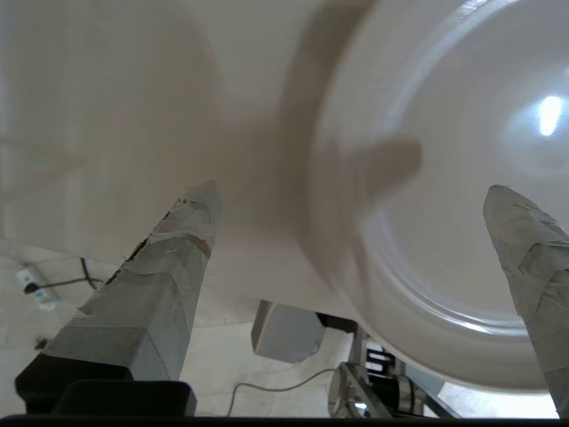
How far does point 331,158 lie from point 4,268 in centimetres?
154.4

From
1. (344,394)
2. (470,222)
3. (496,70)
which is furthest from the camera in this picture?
(344,394)

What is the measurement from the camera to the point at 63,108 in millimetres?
170

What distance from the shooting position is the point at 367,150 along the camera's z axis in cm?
16.1

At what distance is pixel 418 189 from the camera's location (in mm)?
165

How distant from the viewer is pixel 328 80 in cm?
15.2

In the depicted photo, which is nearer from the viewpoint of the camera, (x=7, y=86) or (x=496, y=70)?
(x=496, y=70)

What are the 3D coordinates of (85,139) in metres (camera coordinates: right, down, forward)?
(-0.085, -0.032, 0.175)

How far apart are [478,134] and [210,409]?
5.296 feet

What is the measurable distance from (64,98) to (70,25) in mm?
29

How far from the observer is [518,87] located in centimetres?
14.4

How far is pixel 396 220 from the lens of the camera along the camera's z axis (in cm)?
17.2

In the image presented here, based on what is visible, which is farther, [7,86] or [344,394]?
[344,394]

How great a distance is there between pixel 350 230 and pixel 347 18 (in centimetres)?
8.7

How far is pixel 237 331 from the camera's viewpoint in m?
1.370

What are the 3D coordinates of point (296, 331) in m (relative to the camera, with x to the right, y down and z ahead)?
(0.035, 0.319, 1.046)

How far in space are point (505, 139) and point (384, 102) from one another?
54 mm

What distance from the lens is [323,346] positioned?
1.335 metres

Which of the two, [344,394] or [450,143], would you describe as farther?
[344,394]

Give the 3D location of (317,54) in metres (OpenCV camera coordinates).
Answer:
(0.013, -0.061, 0.148)

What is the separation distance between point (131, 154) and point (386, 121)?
0.361 ft

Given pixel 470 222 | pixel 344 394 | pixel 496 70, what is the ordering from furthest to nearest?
pixel 344 394 → pixel 470 222 → pixel 496 70

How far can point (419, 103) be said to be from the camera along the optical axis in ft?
0.496
